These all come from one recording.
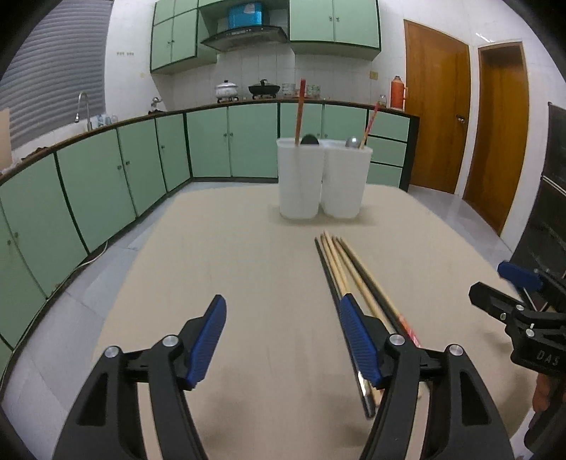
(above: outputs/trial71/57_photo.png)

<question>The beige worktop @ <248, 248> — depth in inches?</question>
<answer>Approx. 11.6 in.</answer>
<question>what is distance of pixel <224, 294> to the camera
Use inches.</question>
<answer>Approx. 8.8 in.</answer>
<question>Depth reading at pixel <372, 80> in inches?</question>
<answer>Approx. 65.4 in.</answer>
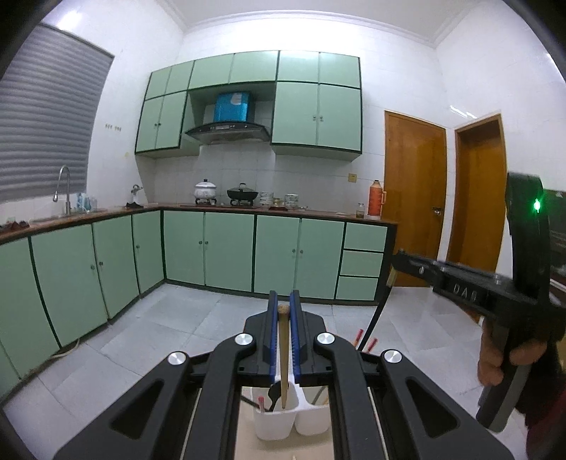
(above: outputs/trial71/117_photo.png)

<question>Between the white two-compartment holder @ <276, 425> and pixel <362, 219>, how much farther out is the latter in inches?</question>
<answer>Approx. 57.4 in.</answer>
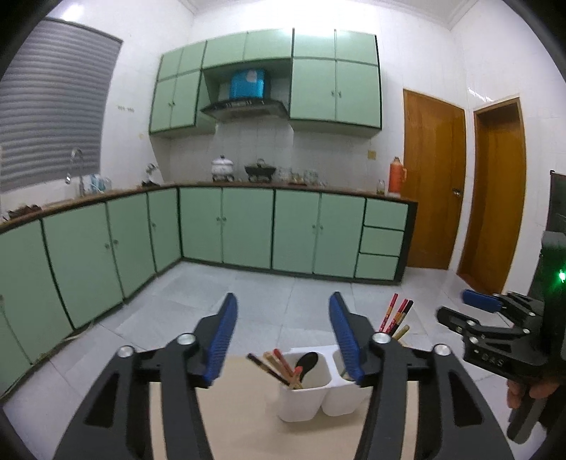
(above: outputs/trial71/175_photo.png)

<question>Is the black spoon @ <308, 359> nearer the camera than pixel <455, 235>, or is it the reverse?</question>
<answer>The black spoon @ <308, 359>.</answer>
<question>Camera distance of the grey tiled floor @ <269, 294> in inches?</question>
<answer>Approx. 64.6 in.</answer>
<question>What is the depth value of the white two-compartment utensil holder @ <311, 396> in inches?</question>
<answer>Approx. 9.3 in.</answer>
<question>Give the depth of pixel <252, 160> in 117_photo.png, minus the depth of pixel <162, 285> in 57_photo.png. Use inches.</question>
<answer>78.5 in.</answer>
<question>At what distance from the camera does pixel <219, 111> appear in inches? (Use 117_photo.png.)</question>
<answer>Approx. 72.8 in.</answer>
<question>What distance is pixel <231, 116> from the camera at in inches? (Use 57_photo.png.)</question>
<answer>Approx. 66.1 in.</answer>
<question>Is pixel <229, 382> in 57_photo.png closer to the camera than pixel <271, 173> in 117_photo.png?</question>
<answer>Yes.</answer>
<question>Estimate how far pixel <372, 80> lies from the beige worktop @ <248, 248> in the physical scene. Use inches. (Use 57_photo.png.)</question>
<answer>Approx. 93.3 in.</answer>
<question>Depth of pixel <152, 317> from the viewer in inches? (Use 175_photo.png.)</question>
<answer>Approx. 46.3 in.</answer>
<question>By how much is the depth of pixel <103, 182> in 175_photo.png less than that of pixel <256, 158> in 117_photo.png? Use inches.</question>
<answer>33.2 in.</answer>
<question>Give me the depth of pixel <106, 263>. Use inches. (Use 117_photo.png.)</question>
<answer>Approx. 44.9 in.</answer>
